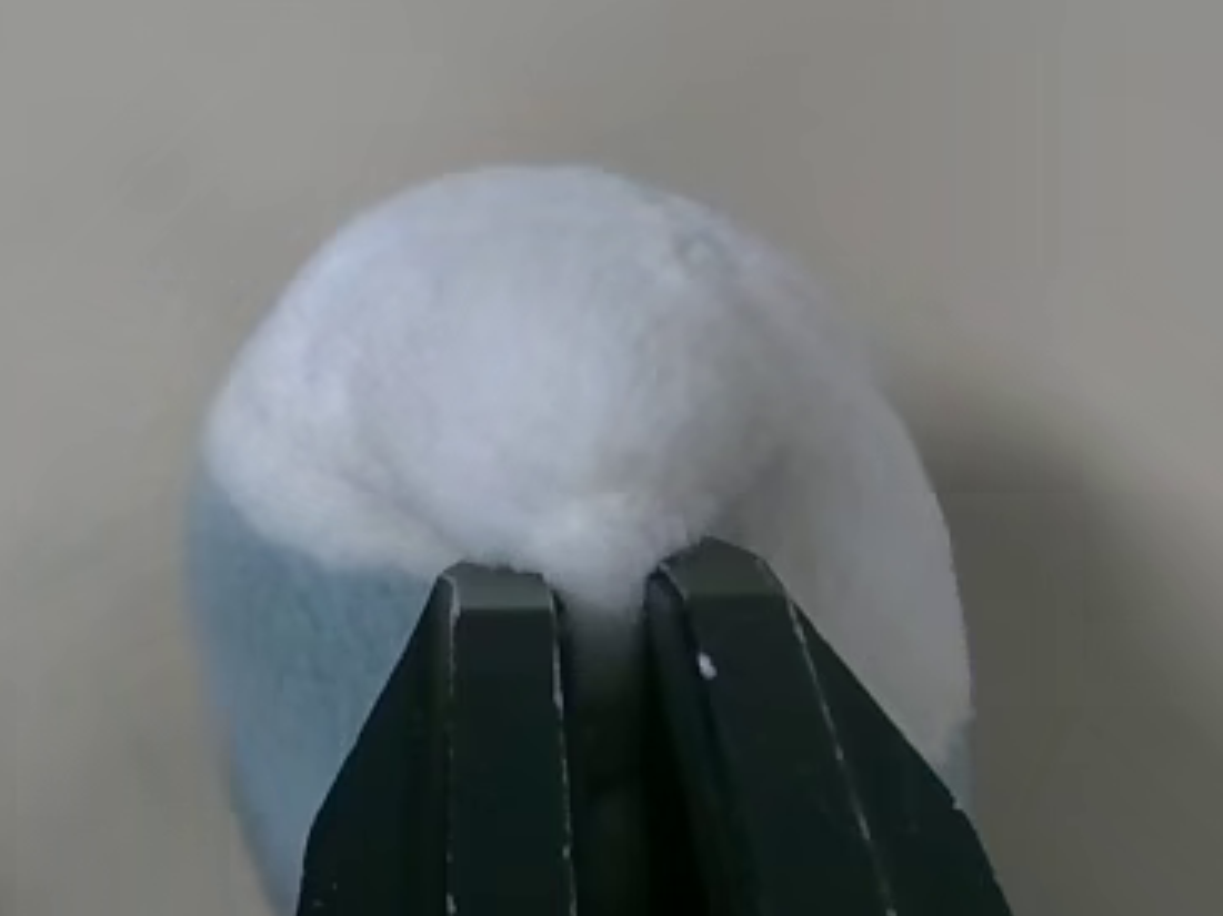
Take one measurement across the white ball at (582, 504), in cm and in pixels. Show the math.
Actual size ≈ 6.4 cm
Opposite edges: (194, 580), (910, 441)
Apparent size = √((910 - 194)² + (580 - 441)²) = 729 px
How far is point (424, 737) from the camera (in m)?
0.073
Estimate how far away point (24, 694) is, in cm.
20.5
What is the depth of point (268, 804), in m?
0.108
